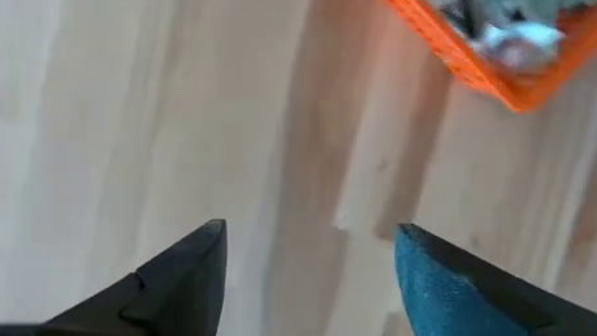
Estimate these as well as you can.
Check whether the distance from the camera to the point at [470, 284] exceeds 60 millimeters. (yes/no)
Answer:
Yes.
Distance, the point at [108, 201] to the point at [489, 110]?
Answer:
In the real scene, the point at [108, 201] and the point at [489, 110] are separated by 221 millimeters, point to point.
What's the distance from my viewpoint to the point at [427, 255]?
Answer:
In camera coordinates, the point at [427, 255] has a depth of 91 millimeters.
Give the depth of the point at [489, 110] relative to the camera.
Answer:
The point at [489, 110] appears at a camera distance of 239 millimeters.
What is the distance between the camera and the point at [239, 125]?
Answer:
Seen from the camera, the point at [239, 125] lies at a depth of 235 millimeters.
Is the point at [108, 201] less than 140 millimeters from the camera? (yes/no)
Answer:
No.
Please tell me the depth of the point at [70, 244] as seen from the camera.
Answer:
The point at [70, 244] sits 237 millimeters from the camera.
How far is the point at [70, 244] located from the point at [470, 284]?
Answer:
The actual distance between the point at [70, 244] and the point at [470, 284] is close to 230 millimeters.
